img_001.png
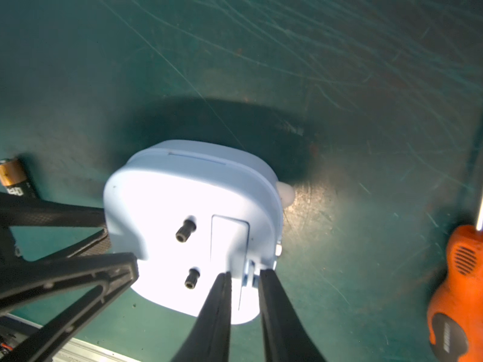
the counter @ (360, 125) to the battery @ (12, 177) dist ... 23.7 cm
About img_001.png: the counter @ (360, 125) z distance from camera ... 9.9 cm
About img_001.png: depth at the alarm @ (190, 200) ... 9.0 cm
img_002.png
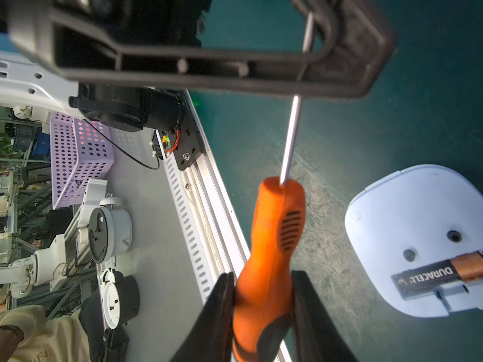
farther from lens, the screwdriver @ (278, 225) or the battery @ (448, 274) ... the battery
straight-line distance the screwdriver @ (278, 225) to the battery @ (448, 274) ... 14.4 cm
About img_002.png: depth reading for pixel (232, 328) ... 8.7 cm
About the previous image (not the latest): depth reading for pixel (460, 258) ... 10.5 cm
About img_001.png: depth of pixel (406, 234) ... 11.8 cm
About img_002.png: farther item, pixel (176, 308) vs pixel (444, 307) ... pixel (176, 308)
